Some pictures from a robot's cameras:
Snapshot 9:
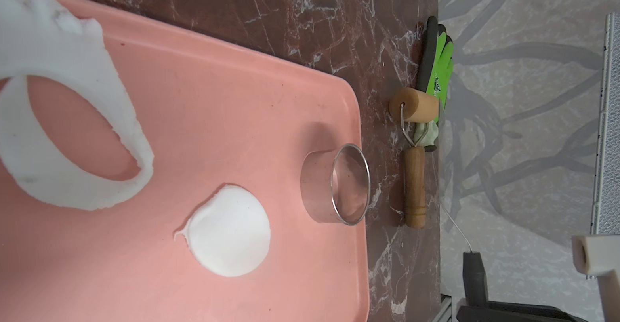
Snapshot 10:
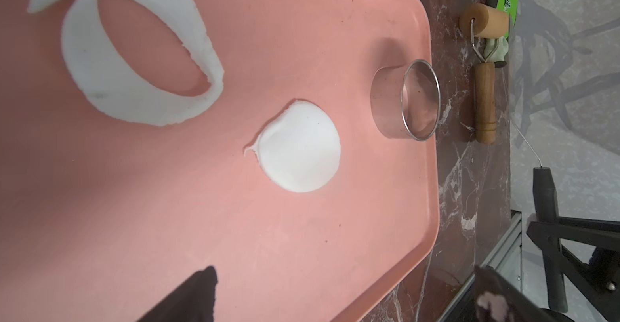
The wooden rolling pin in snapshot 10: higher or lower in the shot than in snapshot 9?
higher
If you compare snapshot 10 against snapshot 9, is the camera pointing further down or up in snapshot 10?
down
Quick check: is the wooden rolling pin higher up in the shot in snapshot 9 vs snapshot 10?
no
